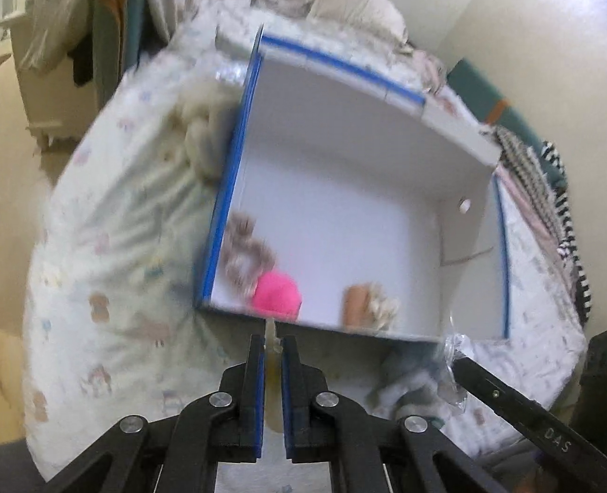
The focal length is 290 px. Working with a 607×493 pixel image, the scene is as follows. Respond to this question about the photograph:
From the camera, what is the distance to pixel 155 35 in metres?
0.400

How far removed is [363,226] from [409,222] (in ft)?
0.287

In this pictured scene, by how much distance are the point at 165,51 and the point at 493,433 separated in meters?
0.907

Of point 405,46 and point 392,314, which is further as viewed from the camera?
point 405,46

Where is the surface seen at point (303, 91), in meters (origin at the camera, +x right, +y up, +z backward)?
(0.003, 0.163, -0.275)

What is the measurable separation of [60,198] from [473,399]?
63.1 cm

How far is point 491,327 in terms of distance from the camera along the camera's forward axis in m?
0.304

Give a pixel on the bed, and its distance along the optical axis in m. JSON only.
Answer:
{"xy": [102, 276], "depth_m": 0.227}

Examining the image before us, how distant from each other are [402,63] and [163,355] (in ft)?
4.048

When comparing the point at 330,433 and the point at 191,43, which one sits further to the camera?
the point at 191,43

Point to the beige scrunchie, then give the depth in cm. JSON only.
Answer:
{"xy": [245, 253], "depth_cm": 28.6}

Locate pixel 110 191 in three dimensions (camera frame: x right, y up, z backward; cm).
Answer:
(-21.4, 6.7, -26.9)

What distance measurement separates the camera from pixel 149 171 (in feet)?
0.985

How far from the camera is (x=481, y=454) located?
30.1cm

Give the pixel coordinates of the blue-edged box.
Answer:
[223, 210]

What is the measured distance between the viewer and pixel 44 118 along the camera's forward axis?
594 mm

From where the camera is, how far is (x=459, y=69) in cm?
125.6

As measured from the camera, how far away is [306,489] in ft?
0.676

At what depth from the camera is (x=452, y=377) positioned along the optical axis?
18.4 centimetres

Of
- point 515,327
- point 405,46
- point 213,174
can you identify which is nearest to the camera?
point 213,174
